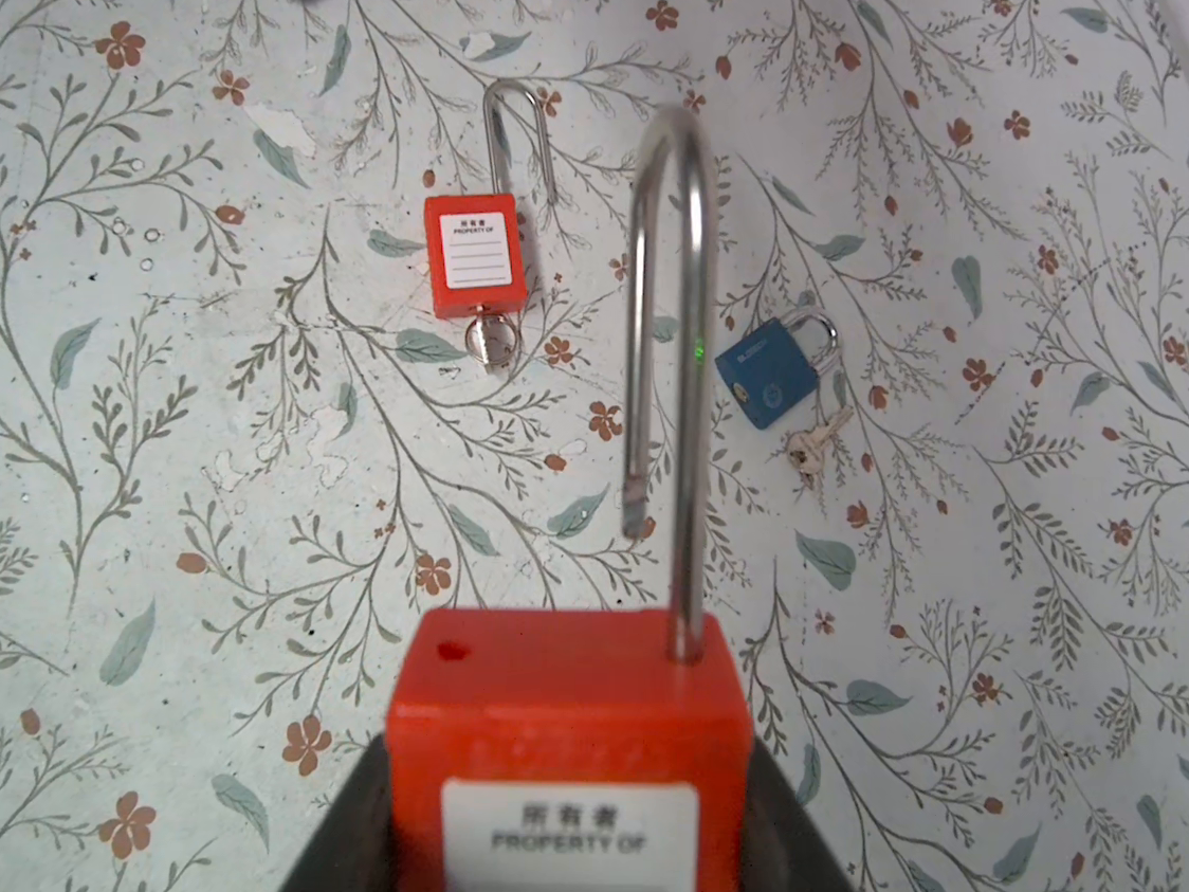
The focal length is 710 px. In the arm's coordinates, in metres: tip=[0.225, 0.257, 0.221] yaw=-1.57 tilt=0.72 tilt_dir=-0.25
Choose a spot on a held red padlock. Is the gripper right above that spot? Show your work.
Held red padlock: pixel (566, 710)
Spot straight below the gripper: (561, 773)
Error right in the picture ≈ -0.005 m
Error up in the picture ≈ 0.012 m
Picture right, in the arm's axes = (cos(yaw), sin(yaw)) = (cos(-1.57), sin(-1.57)) = (0.001, -1.000)
Picture up, in the arm's axes = (-sin(yaw), cos(yaw)) = (1.000, 0.001)
Move = error right × picture right + error up × picture up = -0.005 × (0.001, -1.000) + 0.012 × (1.000, 0.001) = (0.012, 0.005) m
Target = tip + move = (0.225, 0.257) + (0.012, 0.005) = (0.237, 0.262) m
Length of the move = √(0.012² + 0.005²) = 0.013 m
Lined up (within 0.02 m)? 0.013 < 0.02, so yes
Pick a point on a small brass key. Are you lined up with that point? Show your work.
Small brass key: pixel (815, 439)
Spot straight below the gripper: (561, 773)
Error right in the picture ≈ 0.167 m
Error up in the picture ≈ 0.072 m
Picture right, in the arm's axes = (cos(yaw), sin(yaw)) = (cos(-1.57), sin(-1.57)) = (0.001, -1.000)
Picture up, in the arm's axes = (-sin(yaw), cos(yaw)) = (1.000, 0.001)
Move = error right × picture right + error up × picture up = 0.167 × (0.001, -1.000) + 0.072 × (1.000, 0.001) = (0.072, -0.167) m
Target = tip + move = (0.225, 0.257) + (0.072, -0.167) = (0.297, 0.090) m
Length of the move = √(0.072² + (-0.167)²) = 0.182 m
Lined up (within 0.02 m)? 0.182 ≥ 0.02, so no
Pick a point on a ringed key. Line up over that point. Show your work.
Ringed key: pixel (491, 337)
Spot straight below the gripper: (561, 773)
Error right in the picture ≈ 0.012 m, ignoring height (the point only appears left of the landing spot because of the viewpoint)
Error up in the picture ≈ 0.111 m
Picture right, in the arm's axes = (cos(yaw), sin(yaw)) = (cos(-1.57), sin(-1.57)) = (0.001, -1.000)
Picture up, in the arm's axes = (-sin(yaw), cos(yaw)) = (1.000, 0.001)
Move = error right × picture right + error up × picture up = 0.012 × (0.001, -1.000) + 0.111 × (1.000, 0.001) = (0.111, -0.012) m
Target = tip + move = (0.225, 0.257) + (0.111, -0.012) = (0.336, 0.245) m
Length of the move = √(0.111² + (-0.012)²) = 0.112 m
Already lined up (within 0.02 m)? 0.112 ≥ 0.02, so no
